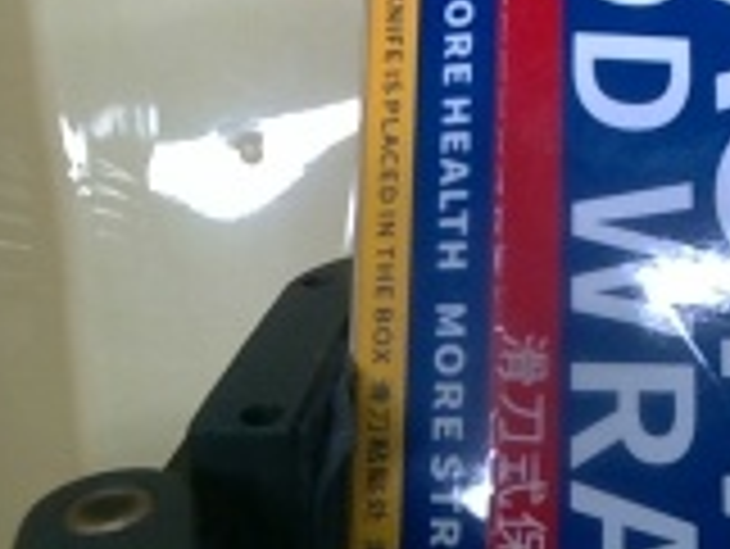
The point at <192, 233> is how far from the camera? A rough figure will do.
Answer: About 37 cm.
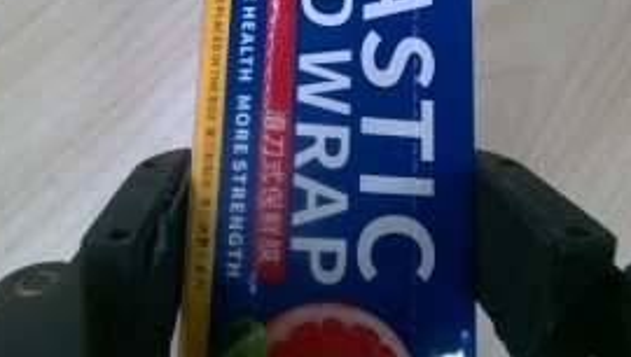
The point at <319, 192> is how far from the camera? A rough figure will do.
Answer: About 8 cm.
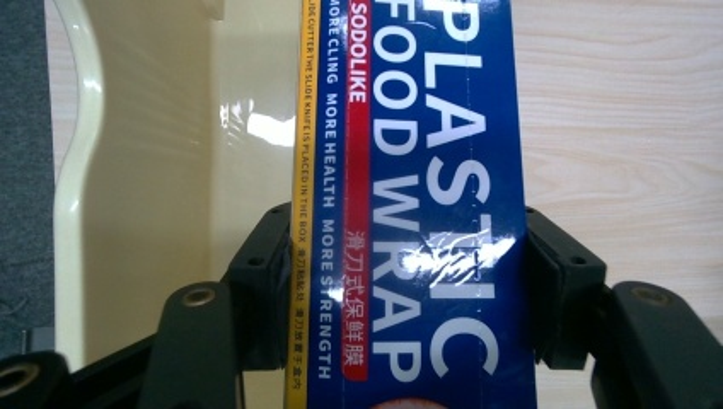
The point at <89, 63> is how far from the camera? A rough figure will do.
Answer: About 15 cm.
